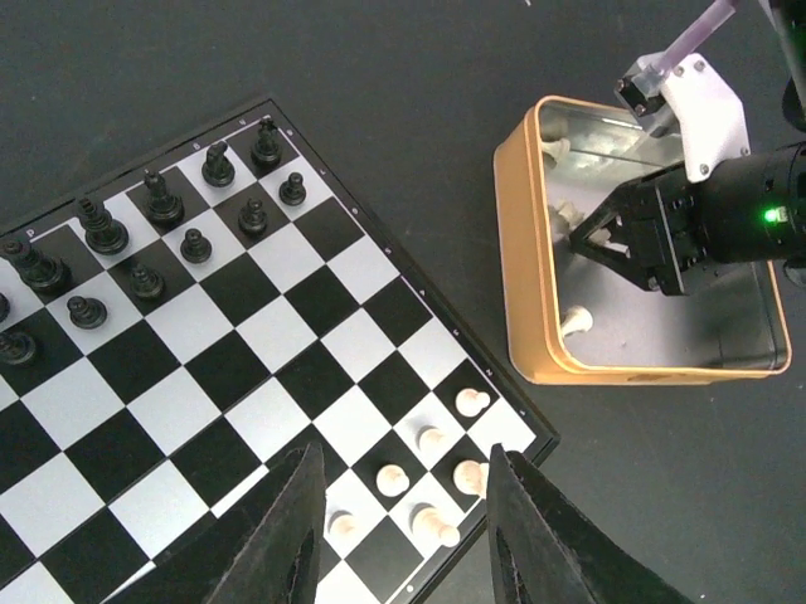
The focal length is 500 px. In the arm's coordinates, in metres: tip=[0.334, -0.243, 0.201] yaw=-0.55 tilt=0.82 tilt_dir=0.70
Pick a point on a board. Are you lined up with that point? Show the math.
Board: at (309, 334)
Going straight down, the gripper lands at: (301, 468)
Error right in the picture: about 0.000 m
Error up in the picture: about 0.071 m
Picture right, in the arm's axes = (cos(yaw), sin(yaw)) = (cos(-0.55), sin(-0.55)) = (0.853, -0.523)
Picture up, in the arm's axes = (-sin(yaw), cos(yaw)) = (0.523, 0.853)
Move = error right * picture right + error up * picture up = 0.000 * (0.853, -0.523) + 0.071 * (0.523, 0.853) = (0.037, 0.061) m
Goal = tip + move = (0.334, -0.243) + (0.037, 0.061) = (0.371, -0.182) m
Length of the move = sqrt(0.037^2 + 0.061^2) = 0.071 m
Lined up (within 0.02 m)? 0.071 >= 0.02, so no
